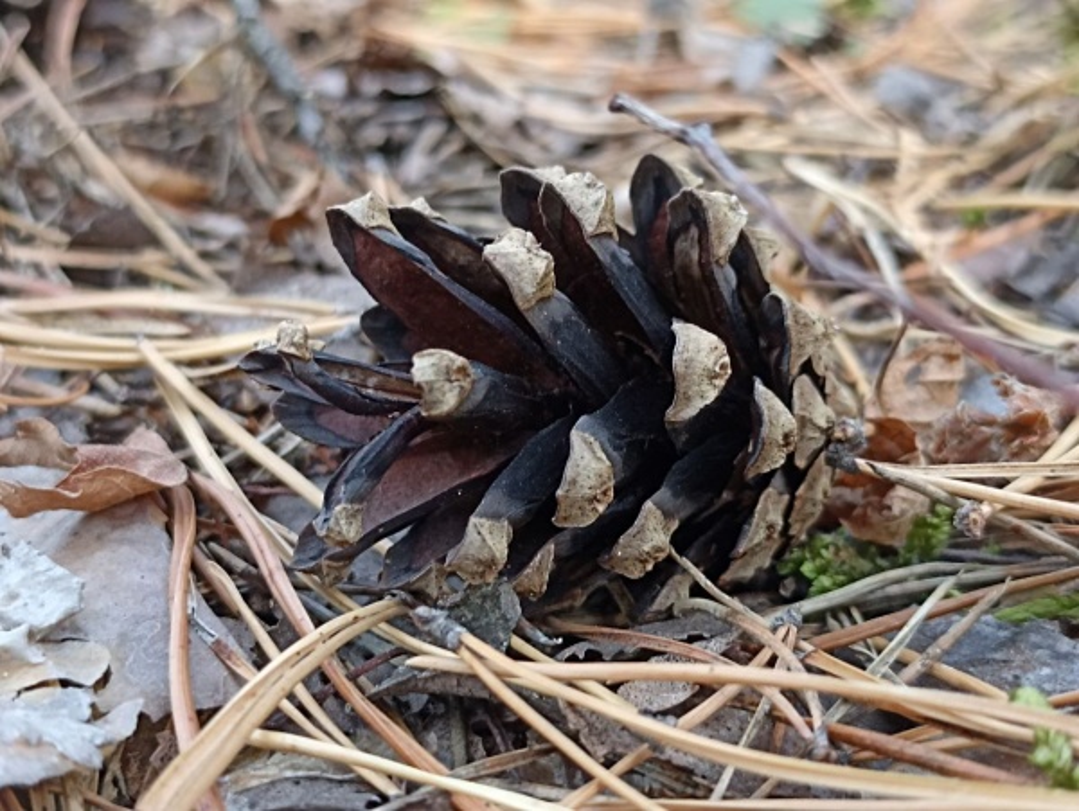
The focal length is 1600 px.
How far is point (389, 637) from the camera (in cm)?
12.3
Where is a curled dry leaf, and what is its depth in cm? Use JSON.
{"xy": [995, 425], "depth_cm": 13.5}
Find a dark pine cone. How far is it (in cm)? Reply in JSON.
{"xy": [561, 394], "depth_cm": 12.5}
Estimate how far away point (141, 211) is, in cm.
17.5
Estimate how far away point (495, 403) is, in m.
0.120
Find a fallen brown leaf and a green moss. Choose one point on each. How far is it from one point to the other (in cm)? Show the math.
Fallen brown leaf: pixel (876, 493), depth ~ 13.3 cm
Green moss: pixel (864, 556), depth ~ 13.3 cm
Gap in the image plane ~ 0.5 cm
Depth gap = 13.3 - 13.3 = 0.0 cm
Straight-line distance = sqrt(gap in the image plane**2 + depth gap**2) = sqrt(0.5**2 + 0.0**2) = 0.5 cm
